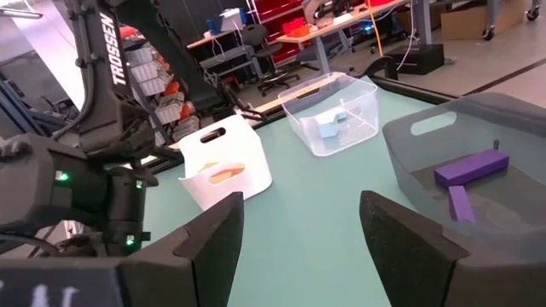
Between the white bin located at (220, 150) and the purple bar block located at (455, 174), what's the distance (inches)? 16.1
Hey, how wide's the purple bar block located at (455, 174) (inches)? 1.1
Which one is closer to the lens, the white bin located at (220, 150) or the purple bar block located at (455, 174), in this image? purple bar block
